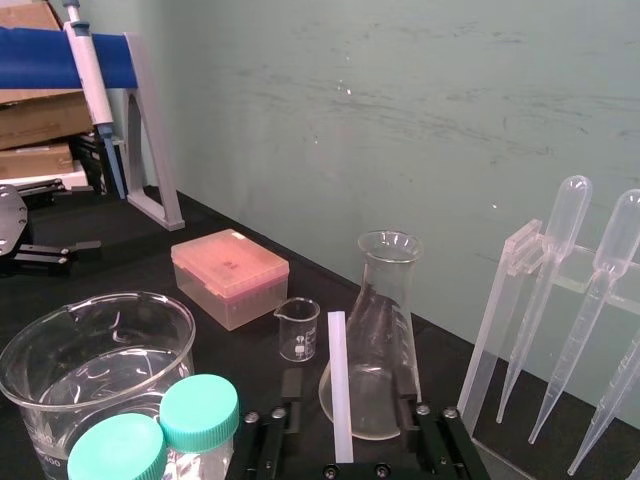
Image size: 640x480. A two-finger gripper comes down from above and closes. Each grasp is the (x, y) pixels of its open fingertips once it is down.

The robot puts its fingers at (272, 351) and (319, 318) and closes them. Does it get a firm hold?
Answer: Yes

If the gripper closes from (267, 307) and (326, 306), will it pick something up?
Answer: No

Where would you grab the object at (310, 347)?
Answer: [[264, 334], [329, 333]]

